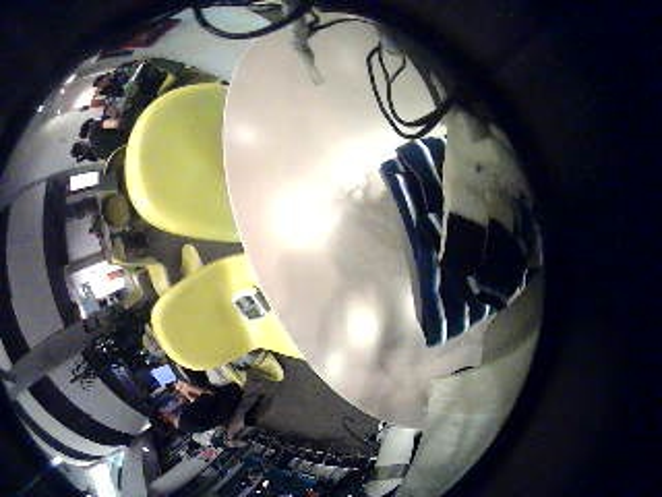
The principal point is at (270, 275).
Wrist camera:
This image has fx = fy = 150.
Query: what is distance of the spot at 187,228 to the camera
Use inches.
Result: It's roughly 11.2 in from the lens.
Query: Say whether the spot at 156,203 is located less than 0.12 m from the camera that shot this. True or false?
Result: False
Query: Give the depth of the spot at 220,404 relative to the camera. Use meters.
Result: Looks like 0.903 m.
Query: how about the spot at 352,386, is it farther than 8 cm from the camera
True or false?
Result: True
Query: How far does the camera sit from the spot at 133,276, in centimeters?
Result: The spot at 133,276 sits about 214.3 cm away.
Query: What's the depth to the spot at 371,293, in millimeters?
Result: About 136 mm.
